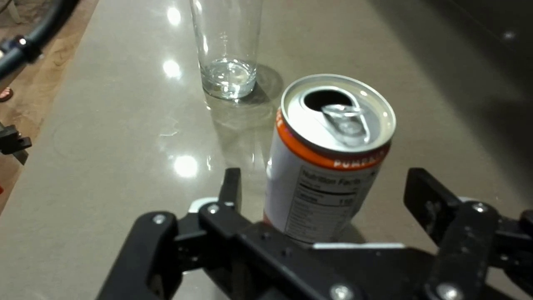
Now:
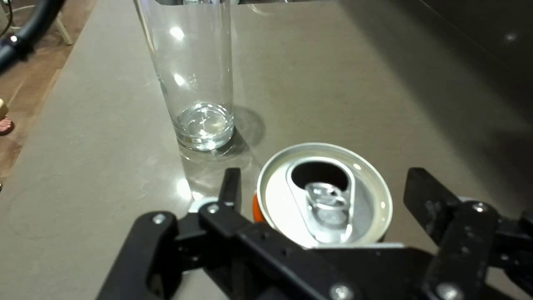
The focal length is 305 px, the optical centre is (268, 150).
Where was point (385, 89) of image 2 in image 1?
[394, 58]
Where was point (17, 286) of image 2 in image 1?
[68, 197]
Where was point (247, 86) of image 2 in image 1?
[266, 47]
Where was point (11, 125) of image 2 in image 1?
[9, 92]
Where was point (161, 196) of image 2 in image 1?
[190, 134]
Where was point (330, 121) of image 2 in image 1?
hidden
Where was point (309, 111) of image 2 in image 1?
[324, 72]
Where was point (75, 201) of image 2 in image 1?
[113, 133]
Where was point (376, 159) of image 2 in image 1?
hidden
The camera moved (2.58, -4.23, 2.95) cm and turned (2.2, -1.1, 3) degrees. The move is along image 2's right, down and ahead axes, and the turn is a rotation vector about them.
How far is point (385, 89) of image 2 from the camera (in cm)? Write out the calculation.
In image 1: (394, 58)
Lens distortion: small
Without the rotation = (394, 58) rotated by (-2.2, 1.1, -3) degrees = (395, 63)
Parallax in y = 63 − 89 = -26 px
Pixels from centre = 63 − 150 = -87 px
Depth = (focal length × move down − pixels from centre × move ahead) ÷ parallax = (305 × (-4.23) − (-87) × 2.95) ÷ (-26) = (-1290.15 − (-256.65)) ÷ (-26) = -1033.5 ÷ (-26) = 39.8 cm
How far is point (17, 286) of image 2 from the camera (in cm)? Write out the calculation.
In image 1: (68, 197)
Lens distortion: small
Without the rotation = (68, 197) rotated by (-2.2, 1.1, -3) degrees = (78, 219)
Parallax in y = 219 − 286 = -67 px
Pixels from centre = 219 − 150 = 69 px
Depth = (focal length × move down − pixels from centre × move ahead) ÷ parallax = (305 × (-4.23) − 69 × 2.95) ÷ (-67) = (-1290.15 − 203.55) ÷ (-67) = -1493.7 ÷ (-67) = 22.3 cm
